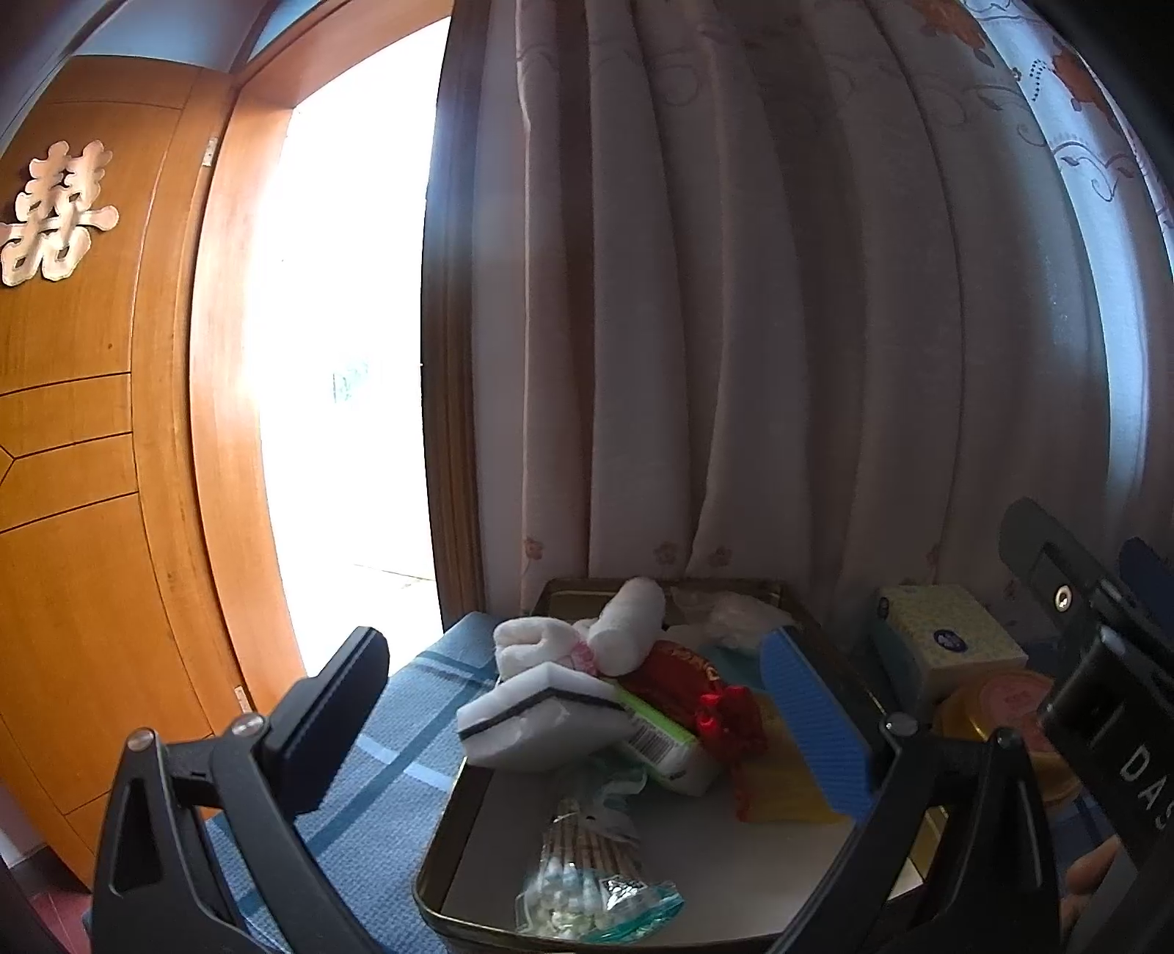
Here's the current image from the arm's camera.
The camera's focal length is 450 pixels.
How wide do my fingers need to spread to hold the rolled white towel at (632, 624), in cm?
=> My estimate is 3.7 cm.
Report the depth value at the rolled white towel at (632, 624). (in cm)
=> 24.4 cm or so.
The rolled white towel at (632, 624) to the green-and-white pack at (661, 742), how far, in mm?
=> That's roughly 73 mm.
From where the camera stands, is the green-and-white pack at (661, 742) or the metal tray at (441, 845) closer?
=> Should be the metal tray.
